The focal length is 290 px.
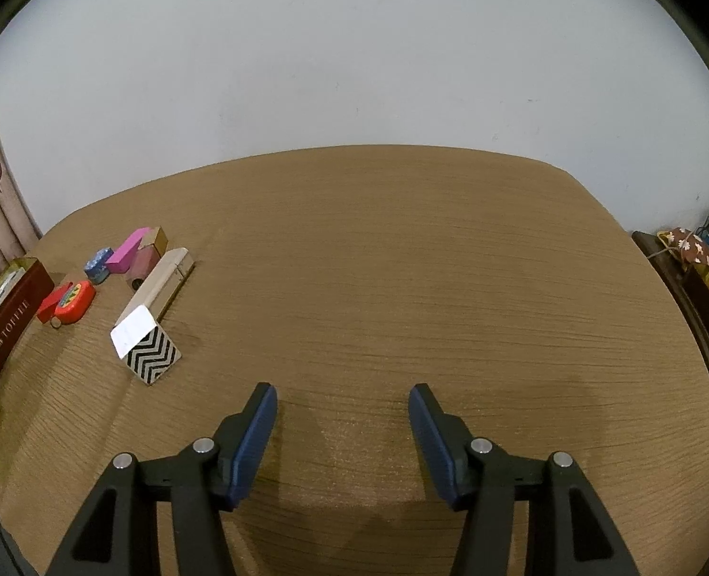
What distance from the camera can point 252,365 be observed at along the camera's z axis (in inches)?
6.24

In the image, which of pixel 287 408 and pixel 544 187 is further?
pixel 544 187

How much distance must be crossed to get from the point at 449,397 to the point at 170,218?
14.74 inches

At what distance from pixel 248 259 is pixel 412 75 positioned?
1.244 feet

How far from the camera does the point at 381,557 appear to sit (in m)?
0.08

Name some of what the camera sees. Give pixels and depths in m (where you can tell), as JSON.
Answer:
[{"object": "wooden table", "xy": [418, 291], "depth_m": 0.190}, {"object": "dark shelf", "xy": [702, 296]}, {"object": "dark red toffee box", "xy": [1, 329]}, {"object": "zigzag-patterned box", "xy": [150, 352]}]

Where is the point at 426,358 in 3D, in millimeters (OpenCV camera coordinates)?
(40, 38, 154)

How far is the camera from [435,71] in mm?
352

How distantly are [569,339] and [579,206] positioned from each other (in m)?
0.22

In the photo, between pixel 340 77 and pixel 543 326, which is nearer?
pixel 543 326

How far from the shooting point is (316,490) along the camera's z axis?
107 mm

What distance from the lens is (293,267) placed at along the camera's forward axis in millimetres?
218

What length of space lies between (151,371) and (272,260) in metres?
0.12

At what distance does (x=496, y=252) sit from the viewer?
213mm

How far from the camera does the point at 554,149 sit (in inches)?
15.84

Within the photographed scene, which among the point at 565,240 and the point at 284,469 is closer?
the point at 284,469

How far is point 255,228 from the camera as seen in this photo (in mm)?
268

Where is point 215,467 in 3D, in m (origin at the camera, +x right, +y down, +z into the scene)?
(-0.041, 0.052, 0.067)
